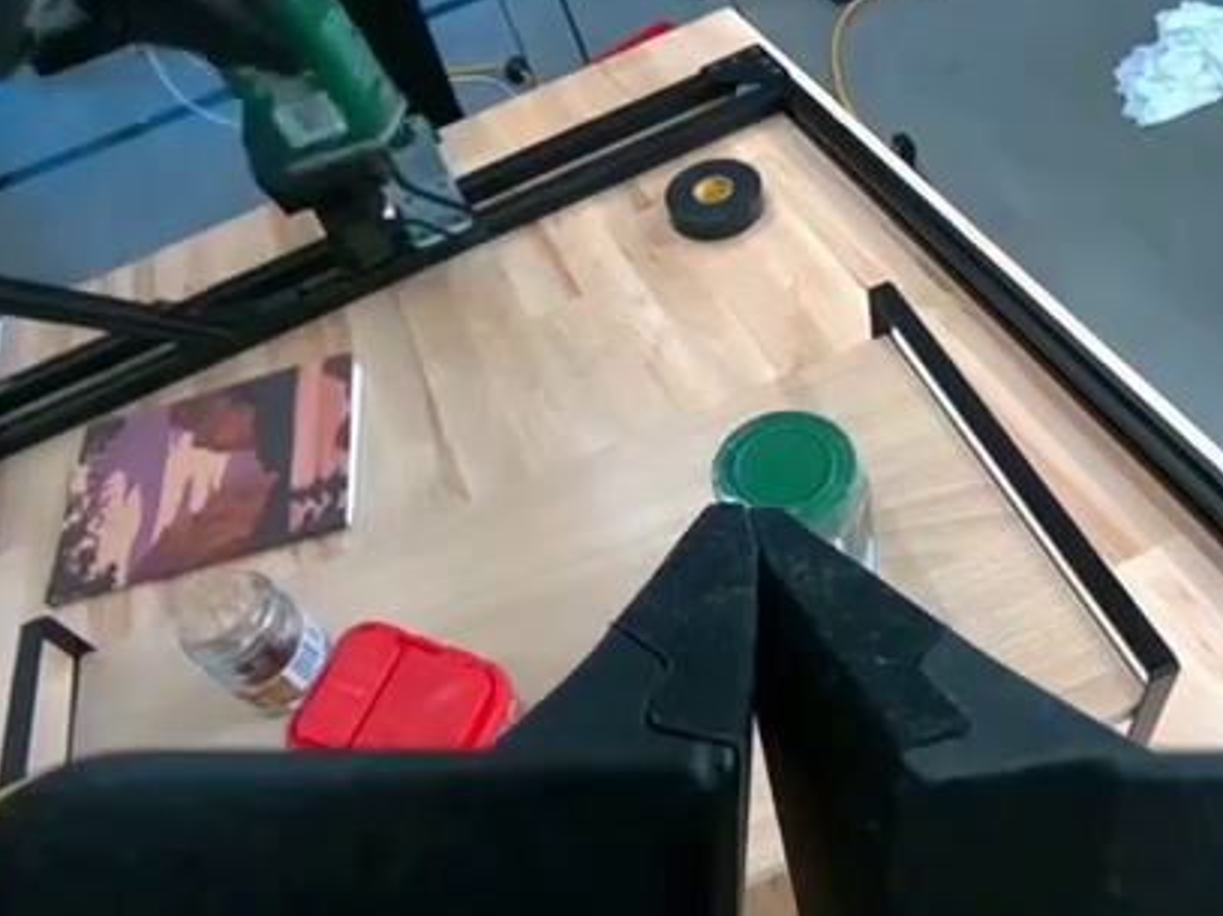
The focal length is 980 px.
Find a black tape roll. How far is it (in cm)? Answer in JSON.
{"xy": [716, 199], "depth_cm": 76.1}
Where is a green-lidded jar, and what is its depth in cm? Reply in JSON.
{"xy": [782, 464], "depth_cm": 29.8}
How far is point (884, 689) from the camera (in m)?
0.064
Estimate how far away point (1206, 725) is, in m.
0.458
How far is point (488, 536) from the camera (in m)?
0.435
